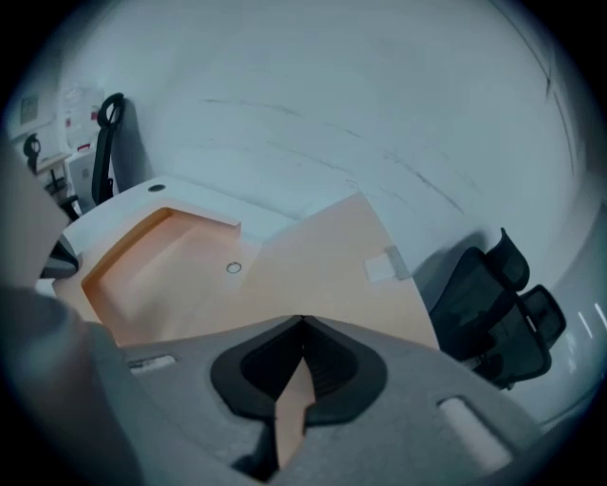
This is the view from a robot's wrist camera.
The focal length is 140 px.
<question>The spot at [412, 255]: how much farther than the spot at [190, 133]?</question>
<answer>16.0 centimetres</answer>
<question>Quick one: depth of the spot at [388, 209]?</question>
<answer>43.3 centimetres</answer>
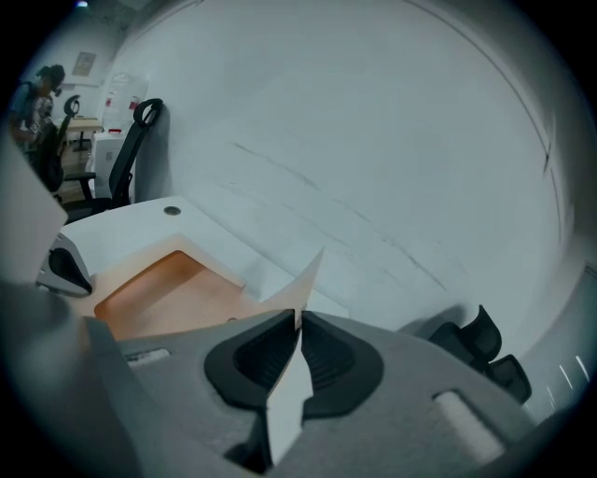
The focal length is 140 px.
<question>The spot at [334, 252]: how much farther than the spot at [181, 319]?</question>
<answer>25.4 centimetres</answer>
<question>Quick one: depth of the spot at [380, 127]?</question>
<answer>31.2 centimetres</answer>
